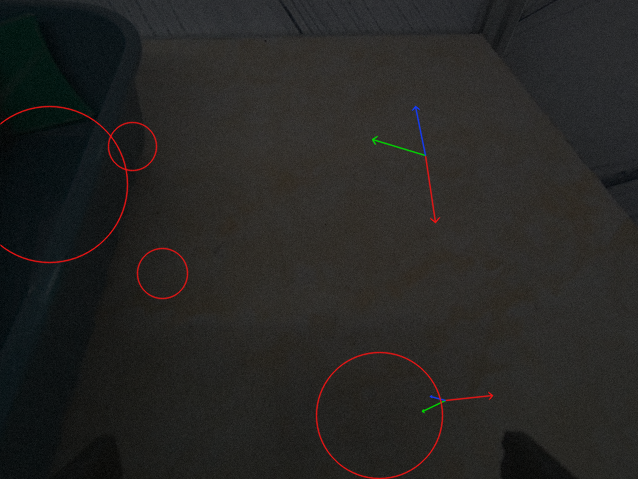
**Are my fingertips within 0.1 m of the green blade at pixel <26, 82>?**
no

